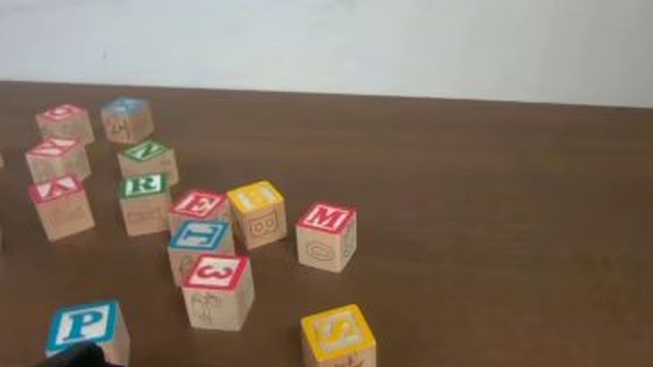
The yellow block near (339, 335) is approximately 30 millimeters in width.
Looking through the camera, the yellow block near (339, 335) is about 290 millimeters away.
